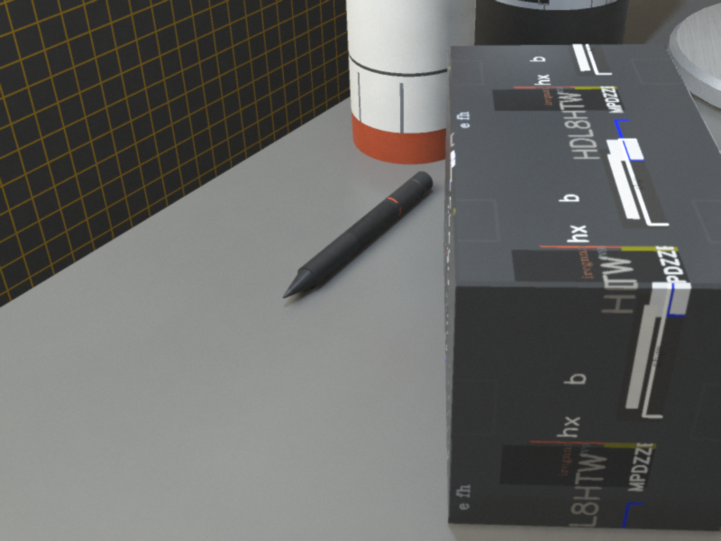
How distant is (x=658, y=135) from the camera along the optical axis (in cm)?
24.1

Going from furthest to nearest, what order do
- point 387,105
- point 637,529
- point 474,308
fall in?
point 387,105 > point 637,529 > point 474,308

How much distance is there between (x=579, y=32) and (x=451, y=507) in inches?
10.73

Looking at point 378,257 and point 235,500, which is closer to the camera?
point 235,500

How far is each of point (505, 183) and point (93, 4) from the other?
593 mm

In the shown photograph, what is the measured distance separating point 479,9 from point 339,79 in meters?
0.587

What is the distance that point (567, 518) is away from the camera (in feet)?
0.767

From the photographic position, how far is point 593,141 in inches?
9.46

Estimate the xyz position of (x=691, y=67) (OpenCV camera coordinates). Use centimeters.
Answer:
(15.6, -9.6, 43.2)

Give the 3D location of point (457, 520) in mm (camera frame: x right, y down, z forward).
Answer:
(25, 65, 237)

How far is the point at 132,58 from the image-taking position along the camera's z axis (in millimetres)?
778

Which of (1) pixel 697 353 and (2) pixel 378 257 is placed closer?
(1) pixel 697 353

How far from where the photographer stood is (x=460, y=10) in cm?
36.1

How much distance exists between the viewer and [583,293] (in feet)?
0.629

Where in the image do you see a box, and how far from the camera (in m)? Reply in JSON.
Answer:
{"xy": [580, 290], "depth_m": 0.191}

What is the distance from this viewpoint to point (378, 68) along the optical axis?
0.371 m

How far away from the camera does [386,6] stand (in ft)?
1.162

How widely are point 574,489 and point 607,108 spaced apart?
104 mm
